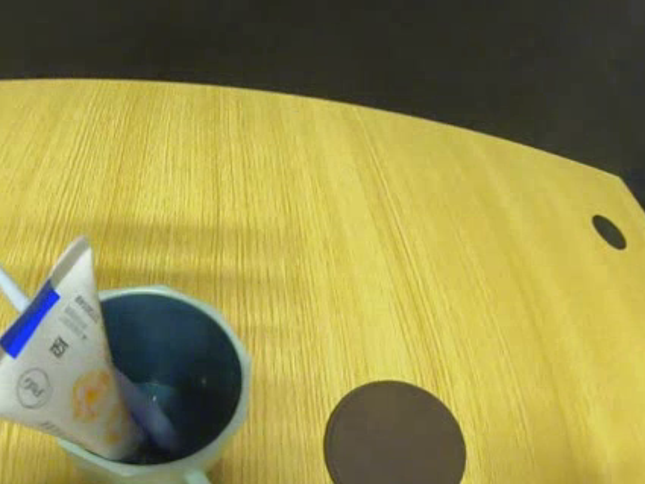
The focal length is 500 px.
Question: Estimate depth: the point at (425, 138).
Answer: 526 mm

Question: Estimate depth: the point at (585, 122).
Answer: 515 mm

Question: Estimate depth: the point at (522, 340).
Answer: 371 mm

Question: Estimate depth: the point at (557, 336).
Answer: 386 mm

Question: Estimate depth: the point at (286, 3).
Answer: 385 mm

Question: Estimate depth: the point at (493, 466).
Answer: 282 mm

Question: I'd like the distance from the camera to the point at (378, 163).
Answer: 463 mm

